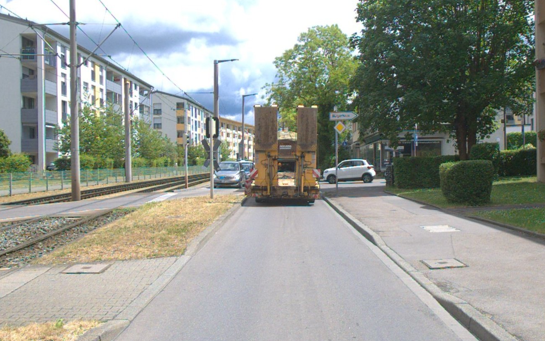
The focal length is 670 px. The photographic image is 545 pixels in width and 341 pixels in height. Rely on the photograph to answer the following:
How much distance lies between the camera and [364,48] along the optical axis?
118 ft

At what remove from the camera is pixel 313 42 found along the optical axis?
55.5m

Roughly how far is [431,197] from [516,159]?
689 inches

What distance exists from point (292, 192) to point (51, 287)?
16520mm

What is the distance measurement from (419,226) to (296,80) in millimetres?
47426

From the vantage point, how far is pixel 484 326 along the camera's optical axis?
613cm

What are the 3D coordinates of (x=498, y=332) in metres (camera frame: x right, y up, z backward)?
(1.93, -1.32, -5.71)

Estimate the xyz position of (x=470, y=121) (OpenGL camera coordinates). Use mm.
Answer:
(9960, 2335, -33549)

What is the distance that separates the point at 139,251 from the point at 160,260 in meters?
0.71

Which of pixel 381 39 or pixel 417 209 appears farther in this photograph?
pixel 381 39

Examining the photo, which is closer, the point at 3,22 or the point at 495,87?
the point at 495,87

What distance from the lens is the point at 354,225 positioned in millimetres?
16557

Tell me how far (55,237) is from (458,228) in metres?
8.52

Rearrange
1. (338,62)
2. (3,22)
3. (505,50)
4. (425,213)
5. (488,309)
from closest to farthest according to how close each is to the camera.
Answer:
1. (488,309)
2. (425,213)
3. (505,50)
4. (338,62)
5. (3,22)

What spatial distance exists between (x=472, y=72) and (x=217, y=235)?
20.5m

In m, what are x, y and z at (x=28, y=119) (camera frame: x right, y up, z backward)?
(-23.38, 4.68, -65.31)

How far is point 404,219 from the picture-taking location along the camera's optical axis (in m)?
16.4

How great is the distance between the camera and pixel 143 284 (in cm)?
856

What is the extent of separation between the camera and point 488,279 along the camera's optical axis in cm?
851

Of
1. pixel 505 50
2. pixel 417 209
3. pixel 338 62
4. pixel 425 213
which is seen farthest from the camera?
pixel 338 62

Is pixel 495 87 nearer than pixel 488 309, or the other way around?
pixel 488 309

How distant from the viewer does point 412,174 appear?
103 feet

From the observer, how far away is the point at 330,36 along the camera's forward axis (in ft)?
183
